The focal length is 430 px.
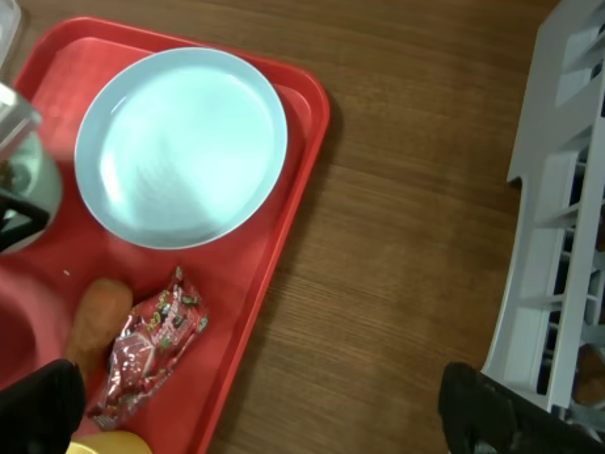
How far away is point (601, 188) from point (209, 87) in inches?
11.78

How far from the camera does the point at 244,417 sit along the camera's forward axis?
315 millimetres

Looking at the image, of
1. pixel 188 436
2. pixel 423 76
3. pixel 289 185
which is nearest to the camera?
pixel 188 436

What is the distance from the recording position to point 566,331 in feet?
0.744

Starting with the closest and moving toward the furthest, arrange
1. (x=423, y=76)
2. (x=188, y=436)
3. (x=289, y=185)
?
(x=188, y=436), (x=289, y=185), (x=423, y=76)

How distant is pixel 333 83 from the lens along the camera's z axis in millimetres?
385

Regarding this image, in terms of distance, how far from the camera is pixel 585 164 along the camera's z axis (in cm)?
27.8

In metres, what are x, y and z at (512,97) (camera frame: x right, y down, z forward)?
(0.175, -0.109, 0.375)

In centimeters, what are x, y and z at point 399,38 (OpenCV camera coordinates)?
(8.7, -17.1, 39.5)

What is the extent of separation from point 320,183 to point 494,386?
0.946 ft

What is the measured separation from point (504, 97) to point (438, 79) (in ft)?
0.182

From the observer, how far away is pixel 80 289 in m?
0.340

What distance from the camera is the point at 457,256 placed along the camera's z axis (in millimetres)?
342

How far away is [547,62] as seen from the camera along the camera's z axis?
34.8 cm

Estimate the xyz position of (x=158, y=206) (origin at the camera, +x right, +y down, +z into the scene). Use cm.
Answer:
(-12.4, -1.7, 35.3)

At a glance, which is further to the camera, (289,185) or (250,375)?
(289,185)

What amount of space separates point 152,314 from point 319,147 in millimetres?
194

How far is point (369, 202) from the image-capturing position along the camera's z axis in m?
0.356

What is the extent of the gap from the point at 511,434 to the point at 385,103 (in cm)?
33.9

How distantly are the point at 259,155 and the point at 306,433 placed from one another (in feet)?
0.725

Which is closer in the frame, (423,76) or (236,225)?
(236,225)

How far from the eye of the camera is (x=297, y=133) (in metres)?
0.368

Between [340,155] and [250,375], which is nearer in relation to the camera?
[250,375]
